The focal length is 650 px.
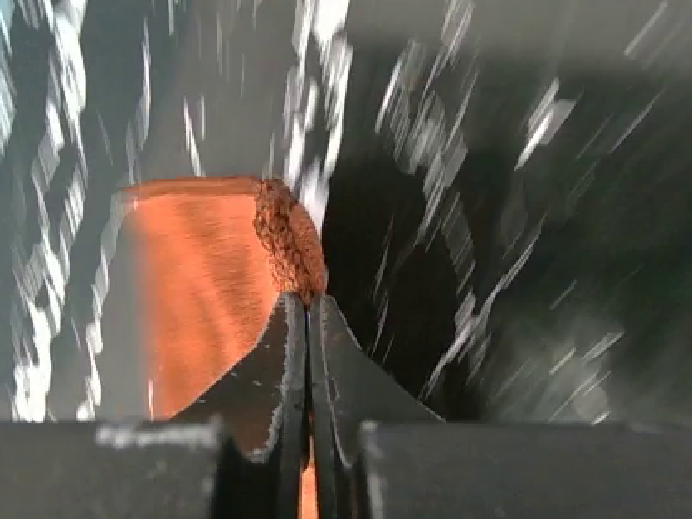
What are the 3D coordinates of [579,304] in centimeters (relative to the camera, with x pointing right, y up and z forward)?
(6.6, -1.2, 18.6)

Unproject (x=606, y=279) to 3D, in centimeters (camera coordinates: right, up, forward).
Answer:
(7.1, -0.5, 18.2)

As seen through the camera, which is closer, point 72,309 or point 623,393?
point 623,393

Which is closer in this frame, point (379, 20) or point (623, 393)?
point (623, 393)

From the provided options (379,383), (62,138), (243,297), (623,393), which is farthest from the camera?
(62,138)

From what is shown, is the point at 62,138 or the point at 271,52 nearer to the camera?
the point at 271,52

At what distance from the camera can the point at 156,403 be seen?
10.52 inches

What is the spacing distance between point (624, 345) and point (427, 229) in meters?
0.065

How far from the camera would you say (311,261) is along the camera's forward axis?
159mm

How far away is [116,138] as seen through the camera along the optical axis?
0.869 feet

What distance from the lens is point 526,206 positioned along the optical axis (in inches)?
7.48

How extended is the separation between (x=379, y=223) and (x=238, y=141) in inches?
2.50

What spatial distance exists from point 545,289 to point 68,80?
0.216 metres

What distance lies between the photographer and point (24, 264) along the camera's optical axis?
302mm

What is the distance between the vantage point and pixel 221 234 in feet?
0.772

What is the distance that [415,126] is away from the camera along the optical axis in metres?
0.203

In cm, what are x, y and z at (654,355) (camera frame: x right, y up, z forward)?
(8.3, -2.6, 17.9)

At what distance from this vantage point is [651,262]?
17.6cm

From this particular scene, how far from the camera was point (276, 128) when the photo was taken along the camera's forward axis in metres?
0.227

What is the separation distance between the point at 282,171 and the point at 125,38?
0.311 feet

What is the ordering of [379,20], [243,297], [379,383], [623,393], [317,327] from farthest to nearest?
[243,297] → [379,20] → [623,393] → [317,327] → [379,383]

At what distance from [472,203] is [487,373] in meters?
0.052
